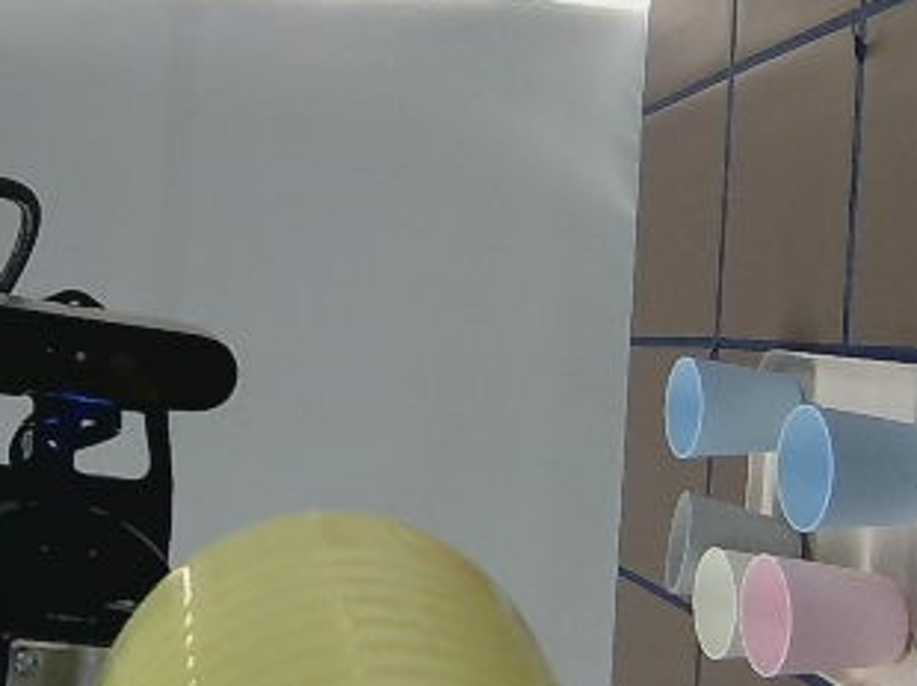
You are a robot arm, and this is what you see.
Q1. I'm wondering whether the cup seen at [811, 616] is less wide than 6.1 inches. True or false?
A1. true

